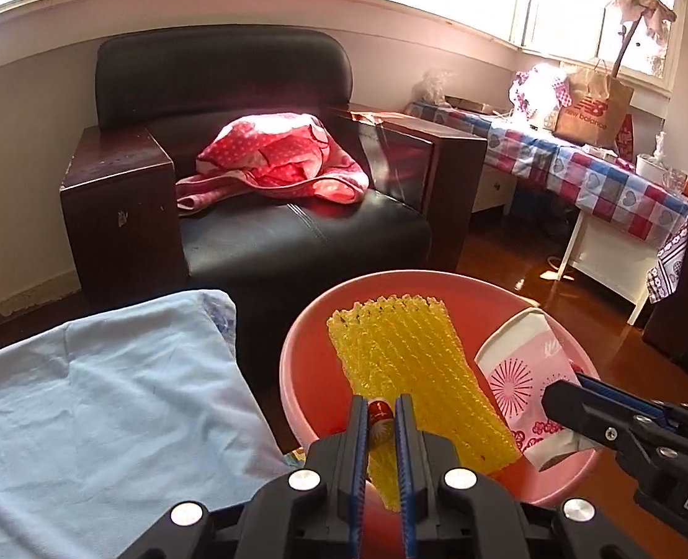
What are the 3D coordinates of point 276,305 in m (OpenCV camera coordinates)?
(-0.127, 0.048, 0.709)

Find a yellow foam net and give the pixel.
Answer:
[411,368]

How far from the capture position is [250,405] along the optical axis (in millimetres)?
246

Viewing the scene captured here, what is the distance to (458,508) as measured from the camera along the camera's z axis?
0.067m

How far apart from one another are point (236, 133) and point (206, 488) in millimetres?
769

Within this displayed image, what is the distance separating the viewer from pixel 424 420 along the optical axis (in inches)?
4.86

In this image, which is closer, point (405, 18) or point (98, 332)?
point (98, 332)

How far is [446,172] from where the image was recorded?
0.835 metres

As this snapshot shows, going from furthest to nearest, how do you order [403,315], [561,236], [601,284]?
[561,236] → [601,284] → [403,315]

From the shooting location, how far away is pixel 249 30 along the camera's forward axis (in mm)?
979

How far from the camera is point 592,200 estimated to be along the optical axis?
1143 mm

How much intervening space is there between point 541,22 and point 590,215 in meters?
1.432

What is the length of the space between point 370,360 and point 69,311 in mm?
1306

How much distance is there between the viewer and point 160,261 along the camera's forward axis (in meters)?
0.559

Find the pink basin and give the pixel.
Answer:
(318, 337)

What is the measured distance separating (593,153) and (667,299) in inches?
24.87

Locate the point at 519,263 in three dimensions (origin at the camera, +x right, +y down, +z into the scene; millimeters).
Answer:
(728, -74, 1480)

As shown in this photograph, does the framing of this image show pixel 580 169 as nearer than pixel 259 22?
No

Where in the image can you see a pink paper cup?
[523, 381]

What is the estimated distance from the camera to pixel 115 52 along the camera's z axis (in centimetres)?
76.5
